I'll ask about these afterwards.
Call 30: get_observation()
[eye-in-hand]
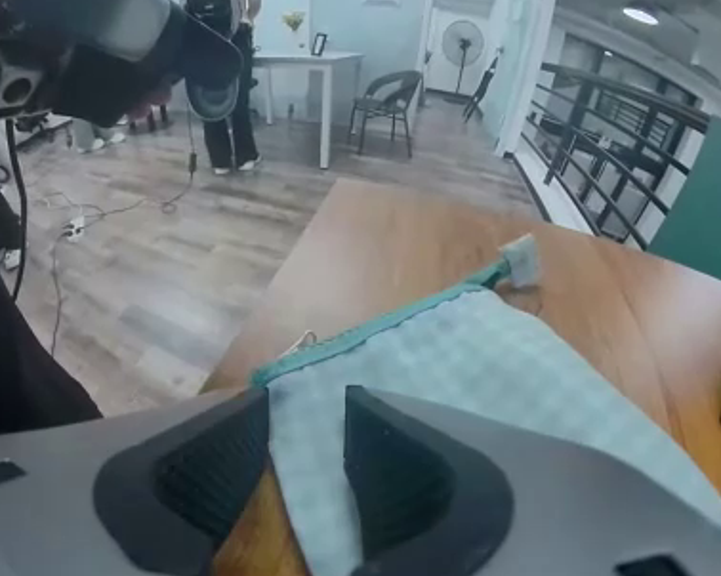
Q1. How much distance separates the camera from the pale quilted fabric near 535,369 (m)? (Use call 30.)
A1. 0.12

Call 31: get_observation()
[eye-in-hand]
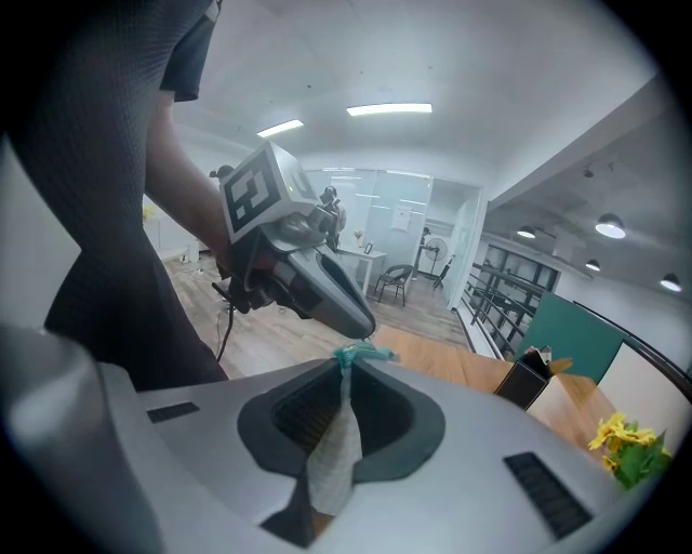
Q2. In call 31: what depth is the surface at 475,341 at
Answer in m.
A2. 1.68

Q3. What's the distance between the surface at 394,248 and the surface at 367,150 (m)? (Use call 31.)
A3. 2.08

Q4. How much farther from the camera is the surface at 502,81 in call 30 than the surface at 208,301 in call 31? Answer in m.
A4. 0.78

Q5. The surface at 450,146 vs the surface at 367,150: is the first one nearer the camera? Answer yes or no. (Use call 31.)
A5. yes

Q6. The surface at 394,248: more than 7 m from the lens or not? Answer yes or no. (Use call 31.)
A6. no

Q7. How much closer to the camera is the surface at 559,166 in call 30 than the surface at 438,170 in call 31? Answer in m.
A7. 0.38

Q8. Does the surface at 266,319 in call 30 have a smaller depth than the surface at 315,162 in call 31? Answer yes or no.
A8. yes

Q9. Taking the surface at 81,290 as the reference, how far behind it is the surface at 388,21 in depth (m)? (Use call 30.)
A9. 0.96

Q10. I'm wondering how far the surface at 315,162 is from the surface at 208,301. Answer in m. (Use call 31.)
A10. 3.52

